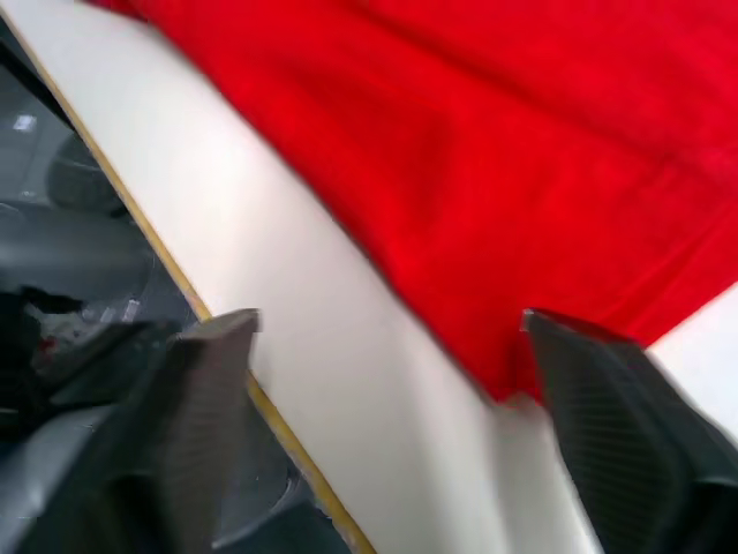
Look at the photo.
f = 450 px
The distance between the lens and the surface at x=633, y=232 is one hundred twenty-one millimetres.
The surface at x=129, y=291 appears at a camera distance of four hundred sixteen millimetres.
The camera is separated from the surface at x=217, y=179 by one hundred seventy-four millimetres.
